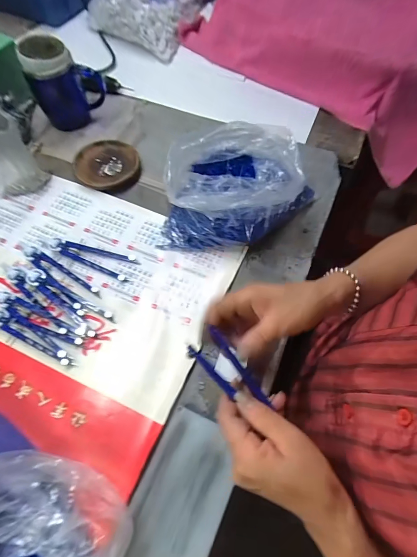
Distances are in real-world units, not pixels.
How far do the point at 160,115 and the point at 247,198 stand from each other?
353 mm

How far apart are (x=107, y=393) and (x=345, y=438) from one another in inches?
10.77

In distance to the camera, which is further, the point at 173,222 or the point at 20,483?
the point at 173,222

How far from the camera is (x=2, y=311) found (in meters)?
0.44

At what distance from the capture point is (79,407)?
1.300 ft

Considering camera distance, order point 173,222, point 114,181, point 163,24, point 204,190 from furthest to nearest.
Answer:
point 163,24, point 114,181, point 173,222, point 204,190

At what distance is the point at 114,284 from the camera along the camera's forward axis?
474mm

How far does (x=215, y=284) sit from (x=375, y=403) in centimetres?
25.0

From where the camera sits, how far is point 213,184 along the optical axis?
0.44 m

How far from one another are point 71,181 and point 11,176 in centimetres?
9.1

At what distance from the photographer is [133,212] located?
1.750 ft

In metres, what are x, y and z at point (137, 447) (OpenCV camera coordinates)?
(-0.081, 0.194, 0.369)

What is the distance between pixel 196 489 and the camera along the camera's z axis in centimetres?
34.5

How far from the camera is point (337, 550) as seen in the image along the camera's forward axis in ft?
0.82

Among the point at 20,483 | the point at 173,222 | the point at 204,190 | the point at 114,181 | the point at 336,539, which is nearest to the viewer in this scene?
the point at 336,539

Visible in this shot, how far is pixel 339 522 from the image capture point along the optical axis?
25.1 cm

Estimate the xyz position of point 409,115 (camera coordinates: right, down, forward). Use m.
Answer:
(0.391, -0.316, 0.624)

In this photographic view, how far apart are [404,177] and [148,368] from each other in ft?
2.16

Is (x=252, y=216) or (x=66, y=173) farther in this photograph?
(x=66, y=173)

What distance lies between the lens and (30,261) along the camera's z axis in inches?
19.13

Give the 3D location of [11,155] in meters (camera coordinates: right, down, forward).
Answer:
(-0.310, -0.194, 0.506)

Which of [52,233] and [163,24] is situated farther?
[163,24]

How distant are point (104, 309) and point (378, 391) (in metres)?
0.34
